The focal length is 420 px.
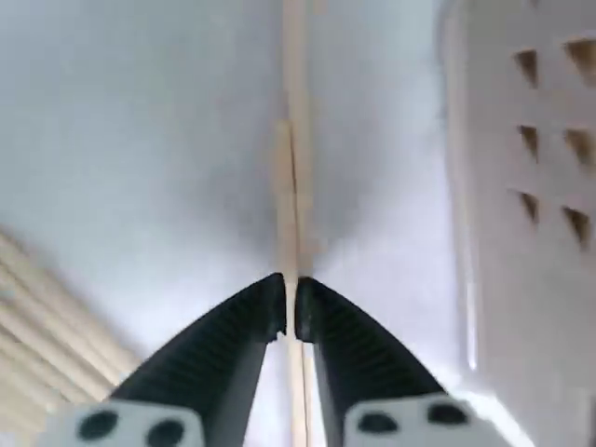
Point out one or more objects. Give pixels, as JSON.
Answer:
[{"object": "basket wall", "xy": [521, 234]}]

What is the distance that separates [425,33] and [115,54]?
83 millimetres

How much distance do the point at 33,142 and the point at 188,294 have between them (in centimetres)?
6.0

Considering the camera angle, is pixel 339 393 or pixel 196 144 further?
pixel 196 144

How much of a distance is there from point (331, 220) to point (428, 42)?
0.188ft

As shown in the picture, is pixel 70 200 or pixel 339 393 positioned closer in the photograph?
pixel 339 393

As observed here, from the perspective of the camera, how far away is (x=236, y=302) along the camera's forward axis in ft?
0.376

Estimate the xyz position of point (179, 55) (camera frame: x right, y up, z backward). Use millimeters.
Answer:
(-34, 44, -111)

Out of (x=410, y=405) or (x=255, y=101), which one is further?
(x=255, y=101)

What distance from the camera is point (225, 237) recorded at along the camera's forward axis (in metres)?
0.127

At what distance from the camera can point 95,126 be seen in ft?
0.375

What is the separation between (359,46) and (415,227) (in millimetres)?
57

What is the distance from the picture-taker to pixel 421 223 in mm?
134

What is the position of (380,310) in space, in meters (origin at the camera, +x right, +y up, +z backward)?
(0.025, -0.029, -0.142)

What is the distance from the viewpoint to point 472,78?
118mm

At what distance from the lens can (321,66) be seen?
11.7 cm

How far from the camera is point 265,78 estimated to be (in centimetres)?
11.6

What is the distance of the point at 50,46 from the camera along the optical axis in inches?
4.14
